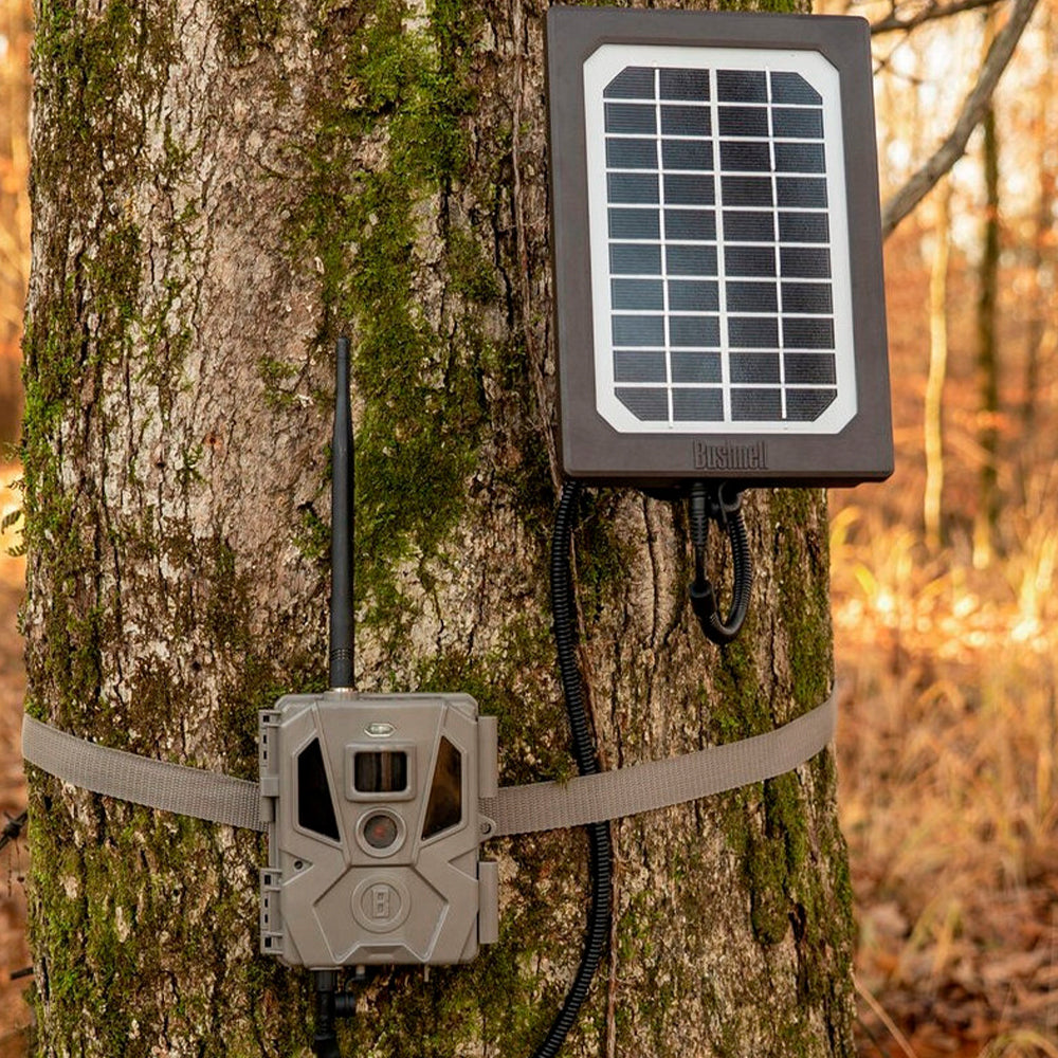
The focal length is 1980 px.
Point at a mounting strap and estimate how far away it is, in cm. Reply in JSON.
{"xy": [498, 812], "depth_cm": 105.5}
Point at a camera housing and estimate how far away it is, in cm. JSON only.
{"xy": [376, 828], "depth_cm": 99.5}
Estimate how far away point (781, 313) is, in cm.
103.3
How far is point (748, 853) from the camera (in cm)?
112.2
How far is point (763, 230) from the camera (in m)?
1.04
